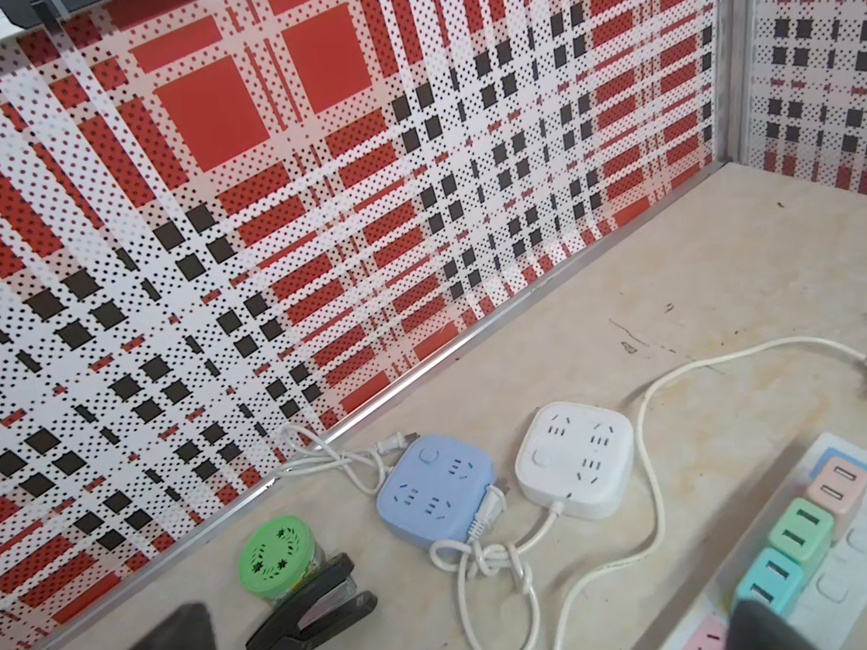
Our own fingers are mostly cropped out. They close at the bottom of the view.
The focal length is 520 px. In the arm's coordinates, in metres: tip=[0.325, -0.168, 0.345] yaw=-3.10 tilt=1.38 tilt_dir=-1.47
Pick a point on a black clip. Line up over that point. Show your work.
Black clip: pixel (310, 617)
Where the gripper would land: below the image
Error right in the image ≈ -0.228 m
Error up in the image ≈ 0.170 m
Image right, in the arm's axes = (cos(yaw), sin(yaw)) = (cos(-3.10), sin(-3.10)) = (-0.999, -0.042)
Image up, in the arm's axes = (-sin(yaw), cos(yaw)) = (0.042, -0.999)
Move = error right × image right + error up × image up = -0.228 × (-0.999, -0.042) + 0.170 × (0.042, -0.999) = (0.235, -0.160) m
Goal = tip + move = (0.325, -0.168) + (0.235, -0.160) = (0.560, -0.328) m
Distance to move = √(0.235² + (-0.160)²) = 0.284 m
Lined up before moving (within 0.02 m)? 0.284 ≥ 0.02, so no
